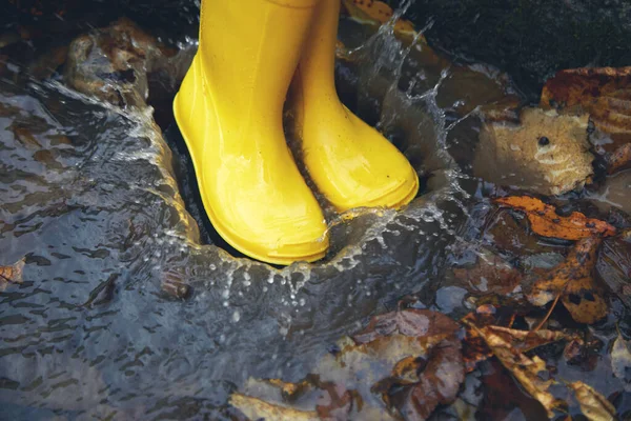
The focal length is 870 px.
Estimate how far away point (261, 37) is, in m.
0.594
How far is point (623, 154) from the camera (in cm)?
70.4
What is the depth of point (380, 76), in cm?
79.0
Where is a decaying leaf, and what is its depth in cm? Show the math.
Pixel: (535, 153)
Endpoints: (475, 153), (590, 153)
Span in the image = 590 - 475 = 115 px
True span ~ 9.6 cm
Distance = focal length * true span / span in the image = 870 * 9.6 / 115 = 72.6 cm
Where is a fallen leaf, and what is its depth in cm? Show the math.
Pixel: (555, 221)
Endpoints: (495, 201), (614, 234)
Span in the image = sqrt((614 - 495)**2 + (234 - 201)**2) = 123 px
True span ~ 9.4 cm
Distance = focal length * true span / span in the image = 870 * 9.4 / 123 = 66.5 cm
